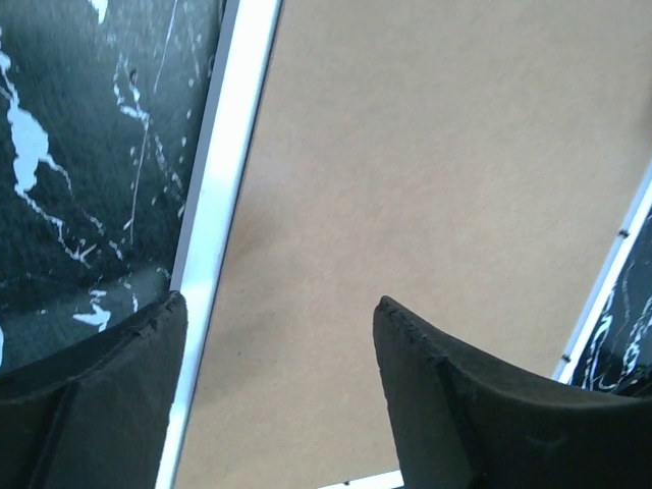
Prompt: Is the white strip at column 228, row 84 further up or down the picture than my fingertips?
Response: Up.

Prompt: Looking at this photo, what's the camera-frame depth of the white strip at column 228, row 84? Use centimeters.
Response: 15.8cm.

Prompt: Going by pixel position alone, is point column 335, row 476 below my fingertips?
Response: Yes.

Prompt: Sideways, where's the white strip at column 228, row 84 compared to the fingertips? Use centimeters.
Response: Left by 1.8cm.

